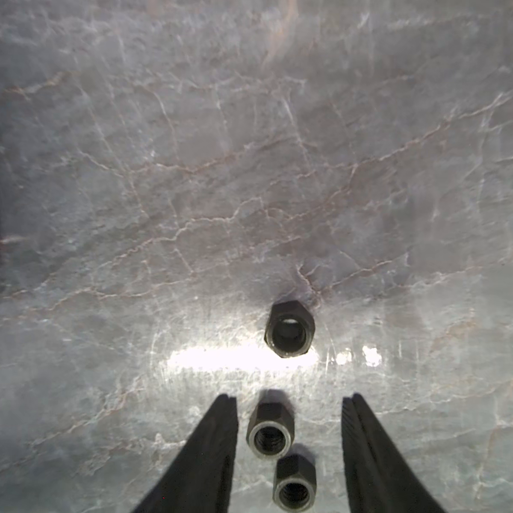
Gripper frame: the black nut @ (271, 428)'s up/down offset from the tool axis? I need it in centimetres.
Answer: down by 4.9
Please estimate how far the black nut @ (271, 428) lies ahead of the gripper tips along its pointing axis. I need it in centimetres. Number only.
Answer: 2.8
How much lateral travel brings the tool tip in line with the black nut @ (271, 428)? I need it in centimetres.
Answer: left by 0.7
